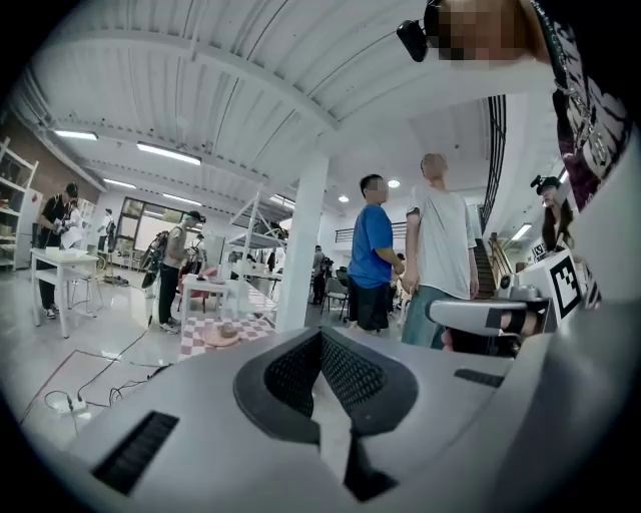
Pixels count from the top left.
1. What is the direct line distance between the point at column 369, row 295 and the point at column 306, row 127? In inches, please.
82.8 in
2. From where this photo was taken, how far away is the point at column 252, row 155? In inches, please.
89.6 in
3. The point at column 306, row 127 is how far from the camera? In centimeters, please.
164.4 cm
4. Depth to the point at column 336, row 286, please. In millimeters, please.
2852 mm
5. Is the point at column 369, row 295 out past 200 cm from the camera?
No
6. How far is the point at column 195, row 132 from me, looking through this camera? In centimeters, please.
160.1 cm
